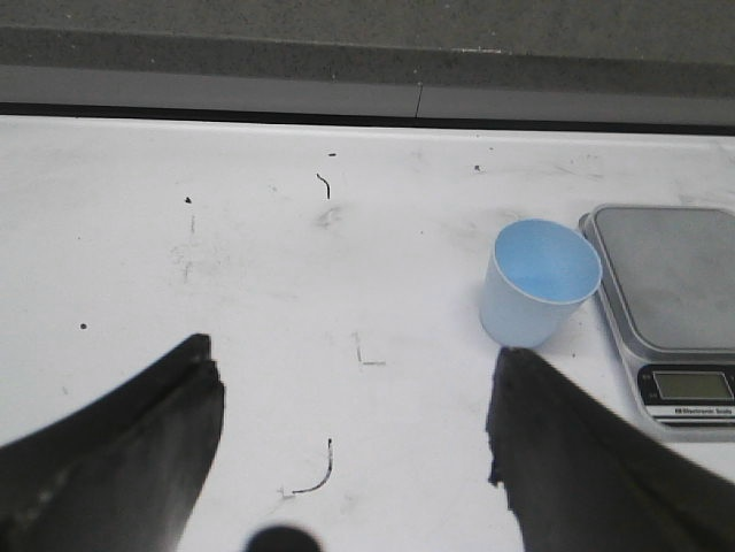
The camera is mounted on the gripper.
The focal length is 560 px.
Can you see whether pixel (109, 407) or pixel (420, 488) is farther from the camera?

pixel (420, 488)

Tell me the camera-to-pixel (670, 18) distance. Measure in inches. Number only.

23.4

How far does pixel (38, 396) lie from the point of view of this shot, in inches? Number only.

15.3

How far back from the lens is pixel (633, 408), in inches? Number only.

16.4

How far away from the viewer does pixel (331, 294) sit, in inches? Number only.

18.1

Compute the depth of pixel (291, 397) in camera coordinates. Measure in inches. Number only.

15.8

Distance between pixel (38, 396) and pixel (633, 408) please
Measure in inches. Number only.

16.6

